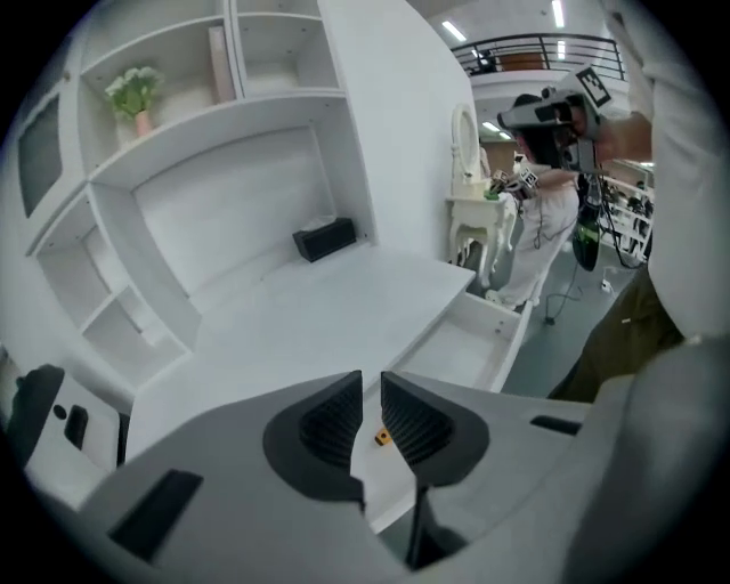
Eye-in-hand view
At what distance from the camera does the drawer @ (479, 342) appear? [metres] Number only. 0.38
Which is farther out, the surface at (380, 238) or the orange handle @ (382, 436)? surface at (380, 238)
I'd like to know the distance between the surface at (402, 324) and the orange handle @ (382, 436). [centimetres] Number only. 22
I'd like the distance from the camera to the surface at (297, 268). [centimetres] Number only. 59
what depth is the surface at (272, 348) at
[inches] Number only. 13
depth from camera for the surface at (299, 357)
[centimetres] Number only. 30
